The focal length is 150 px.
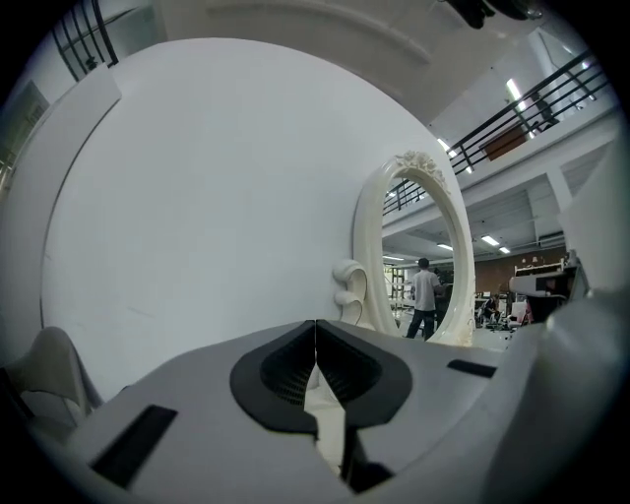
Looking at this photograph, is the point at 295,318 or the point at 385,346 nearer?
the point at 385,346

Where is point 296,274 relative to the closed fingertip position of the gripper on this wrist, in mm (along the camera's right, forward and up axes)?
(-44, 193, 4)

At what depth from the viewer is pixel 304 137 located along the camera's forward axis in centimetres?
36.0

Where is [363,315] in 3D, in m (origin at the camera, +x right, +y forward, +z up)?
(0.101, 0.282, -0.134)

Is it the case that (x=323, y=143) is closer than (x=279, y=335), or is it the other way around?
(x=279, y=335)

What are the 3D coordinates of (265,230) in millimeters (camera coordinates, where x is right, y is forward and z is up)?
(-101, 299, 40)

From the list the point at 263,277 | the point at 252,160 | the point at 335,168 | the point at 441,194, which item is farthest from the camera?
the point at 441,194

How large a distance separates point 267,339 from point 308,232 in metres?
0.261

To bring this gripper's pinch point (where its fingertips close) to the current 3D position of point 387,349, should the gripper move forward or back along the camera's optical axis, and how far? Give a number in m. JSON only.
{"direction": "back", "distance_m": 0.048}

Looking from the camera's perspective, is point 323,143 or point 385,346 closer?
point 385,346

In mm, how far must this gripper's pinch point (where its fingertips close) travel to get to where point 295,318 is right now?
203

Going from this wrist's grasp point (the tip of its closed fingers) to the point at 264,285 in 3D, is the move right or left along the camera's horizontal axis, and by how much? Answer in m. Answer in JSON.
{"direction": "left", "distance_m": 0.107}

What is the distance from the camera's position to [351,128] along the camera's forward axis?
1.362ft

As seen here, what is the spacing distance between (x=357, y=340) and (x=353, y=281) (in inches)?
8.70

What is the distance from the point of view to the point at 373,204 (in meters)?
0.329

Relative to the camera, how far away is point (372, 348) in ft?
0.212

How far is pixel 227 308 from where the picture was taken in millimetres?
257

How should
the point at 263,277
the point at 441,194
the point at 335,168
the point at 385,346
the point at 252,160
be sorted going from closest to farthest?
the point at 385,346 < the point at 263,277 < the point at 252,160 < the point at 335,168 < the point at 441,194

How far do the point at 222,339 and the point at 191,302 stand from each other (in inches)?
3.77

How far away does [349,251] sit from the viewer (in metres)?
0.345

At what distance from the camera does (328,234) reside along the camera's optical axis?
0.335 metres

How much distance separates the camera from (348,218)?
356 millimetres

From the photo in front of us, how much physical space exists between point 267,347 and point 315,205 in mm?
312

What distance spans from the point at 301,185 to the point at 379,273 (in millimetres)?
265

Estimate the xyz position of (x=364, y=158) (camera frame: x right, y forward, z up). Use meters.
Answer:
(0.155, 0.401, 0.280)

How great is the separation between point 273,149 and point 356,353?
0.428 metres

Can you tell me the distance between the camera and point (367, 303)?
0.932 feet
